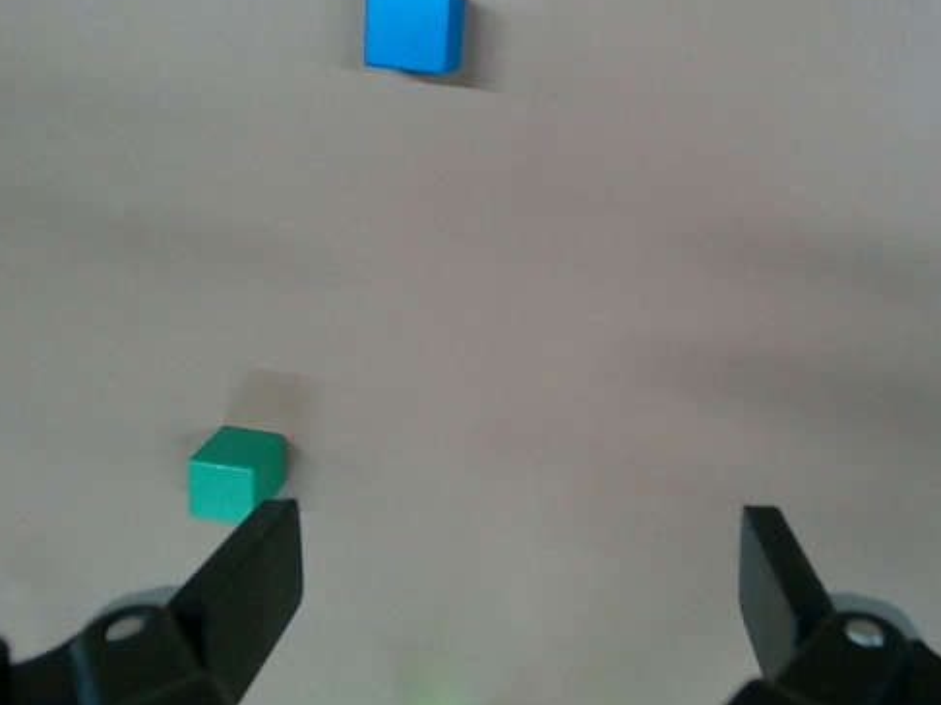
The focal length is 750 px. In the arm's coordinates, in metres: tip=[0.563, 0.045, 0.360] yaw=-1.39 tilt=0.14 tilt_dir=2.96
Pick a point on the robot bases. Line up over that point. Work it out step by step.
Robot bases: pixel (244, 597)
Spot straight below the gripper: (582, 208)
Error right in the image: about -0.044 m
Error up in the image: about 0.012 m (measured in the arm's xy plane; from this camera angle, the point appears below the landing spot)
Image right, in the arm's axes = (cos(yaw), sin(yaw)) = (cos(-1.39), sin(-1.39)) = (0.180, -0.984)
Image up, in the arm's axes = (-sin(yaw), cos(yaw)) = (0.984, 0.180)
Move = error right * image right + error up * image up = -0.044 * (0.180, -0.984) + 0.012 * (0.984, 0.180) = (0.004, 0.045) m
Goal = tip + move = (0.563, 0.045) + (0.004, 0.045) = (0.567, 0.090) m
Length of the move = sqrt(0.004^2 + 0.045^2) = 0.045 m
Lined up before moving (within 0.02 m)? 0.045 >= 0.02, so no
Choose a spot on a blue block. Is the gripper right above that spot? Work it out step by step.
Blue block: pixel (413, 30)
Spot straight below the gripper: (582, 208)
Error right in the image: about -0.096 m
Error up in the image: about 0.118 m
Image right, in the arm's axes = (cos(yaw), sin(yaw)) = (cos(-1.39), sin(-1.39)) = (0.180, -0.984)
Image up, in the arm's axes = (-sin(yaw), cos(yaw)) = (0.984, 0.180)
Move = error right * image right + error up * image up = -0.096 * (0.180, -0.984) + 0.118 * (0.984, 0.180) = (0.099, 0.116) m
Goal = tip + move = (0.563, 0.045) + (0.099, 0.116) = (0.662, 0.161) m
Length of the move = sqrt(0.099^2 + 0.116^2) = 0.153 m
Lined up (within 0.02 m)? 0.153 >= 0.02, so no
